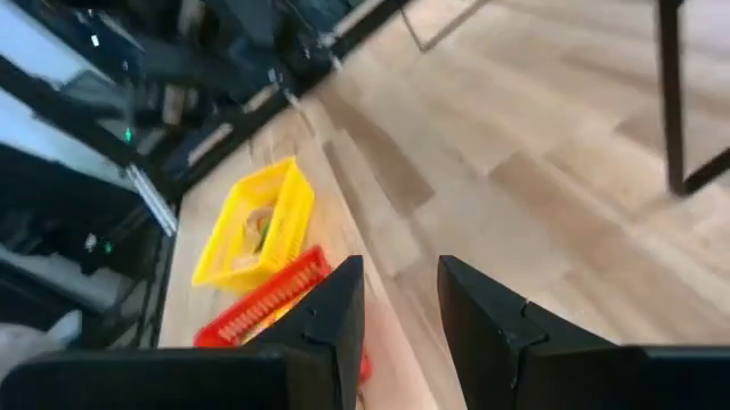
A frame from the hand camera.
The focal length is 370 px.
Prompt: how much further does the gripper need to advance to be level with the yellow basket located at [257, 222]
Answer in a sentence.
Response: That'd be 34.8 cm.

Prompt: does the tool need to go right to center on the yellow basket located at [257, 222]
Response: Nope.

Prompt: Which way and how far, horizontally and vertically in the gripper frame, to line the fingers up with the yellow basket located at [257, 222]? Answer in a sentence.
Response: Move the gripper 16.3 cm to the left and 13.2 cm down.

